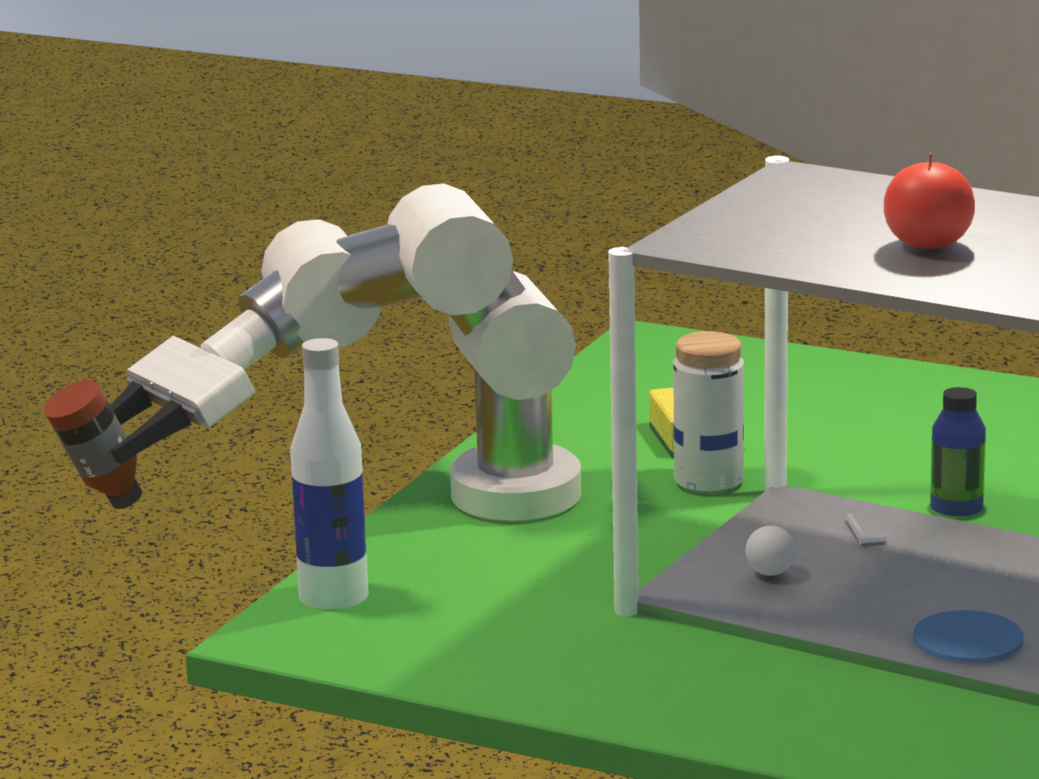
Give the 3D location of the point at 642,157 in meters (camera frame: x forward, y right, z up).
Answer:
(6.951, 0.284, 0.537)

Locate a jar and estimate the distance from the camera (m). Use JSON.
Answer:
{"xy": [708, 413], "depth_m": 2.740}

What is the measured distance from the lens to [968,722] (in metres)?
2.345

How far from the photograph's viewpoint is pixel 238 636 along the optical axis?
2.522 m

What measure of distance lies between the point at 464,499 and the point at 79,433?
0.363 m

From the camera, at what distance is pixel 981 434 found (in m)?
2.694

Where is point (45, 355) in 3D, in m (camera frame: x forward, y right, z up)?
(5.834, -0.922, 0.067)

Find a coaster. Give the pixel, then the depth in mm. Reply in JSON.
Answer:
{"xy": [968, 636], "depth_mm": 2452}

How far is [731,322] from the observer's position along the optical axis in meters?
5.905

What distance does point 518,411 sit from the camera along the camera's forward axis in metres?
2.711

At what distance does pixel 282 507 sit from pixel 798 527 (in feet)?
8.276

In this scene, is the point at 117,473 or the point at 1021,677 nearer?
the point at 1021,677

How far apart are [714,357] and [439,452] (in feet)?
8.600

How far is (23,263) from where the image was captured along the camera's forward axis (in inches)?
250.27

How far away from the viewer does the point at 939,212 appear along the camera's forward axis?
2377 mm

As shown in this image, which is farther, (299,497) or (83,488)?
(83,488)

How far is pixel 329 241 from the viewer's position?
2.713 metres

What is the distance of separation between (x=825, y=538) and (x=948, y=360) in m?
3.082

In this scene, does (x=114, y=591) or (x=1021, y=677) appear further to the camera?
(x=114, y=591)
